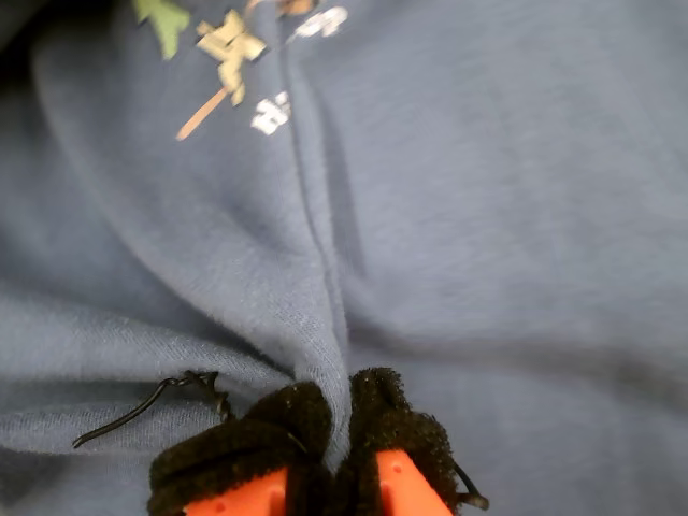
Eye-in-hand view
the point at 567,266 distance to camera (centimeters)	10.9
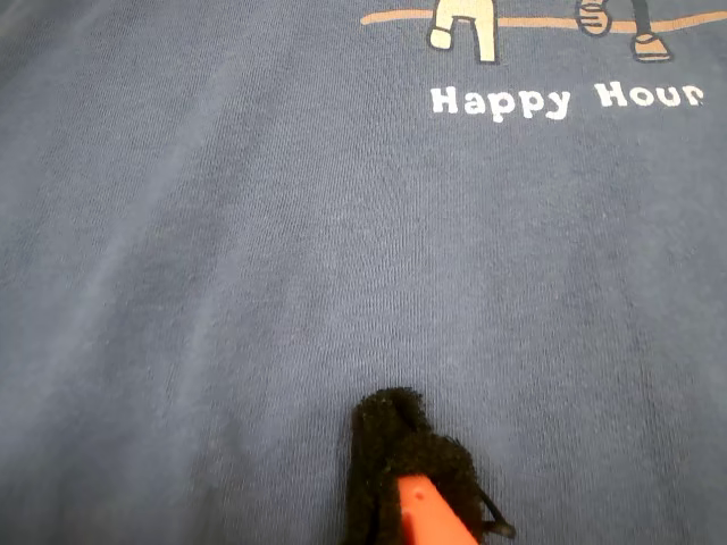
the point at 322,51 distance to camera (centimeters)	12.0
